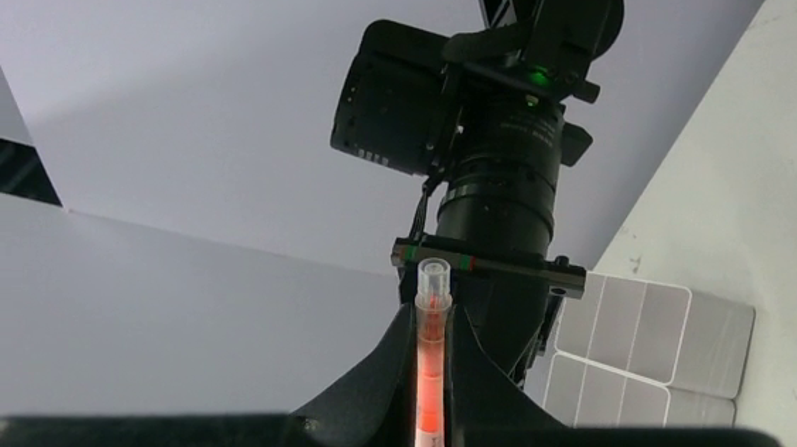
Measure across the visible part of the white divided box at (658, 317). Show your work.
Physical span ~ 9.4 cm
Edge pixels: (644, 377), (667, 285)
Span in pixels = sqrt((667 - 644)**2 + (377 - 285)**2) = 95 px
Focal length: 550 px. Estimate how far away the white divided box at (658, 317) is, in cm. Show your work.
Depth = focal length * physical span / span in pixels = 550 * 9.4 / 95 = 54.4 cm
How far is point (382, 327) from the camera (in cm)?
96.5
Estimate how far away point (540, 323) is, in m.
0.207
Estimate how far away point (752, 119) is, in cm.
59.0
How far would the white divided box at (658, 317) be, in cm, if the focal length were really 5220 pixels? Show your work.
Depth = focal length * physical span / span in pixels = 5220 * 9.4 / 95 = 516.5 cm
